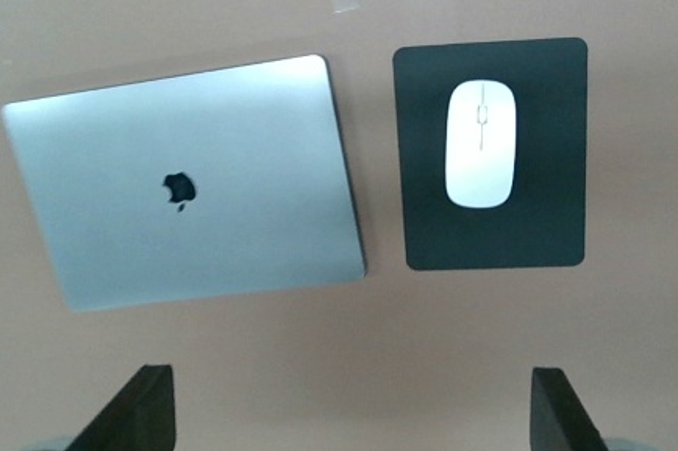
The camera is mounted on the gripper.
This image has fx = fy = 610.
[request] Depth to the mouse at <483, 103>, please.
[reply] 0.510 m.
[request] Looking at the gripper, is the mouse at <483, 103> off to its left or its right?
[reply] Right.
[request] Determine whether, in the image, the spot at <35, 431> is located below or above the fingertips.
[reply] Below.
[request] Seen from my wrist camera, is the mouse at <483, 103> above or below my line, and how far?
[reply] Up: 0.073 m.
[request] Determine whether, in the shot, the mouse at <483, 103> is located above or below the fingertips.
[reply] Above.
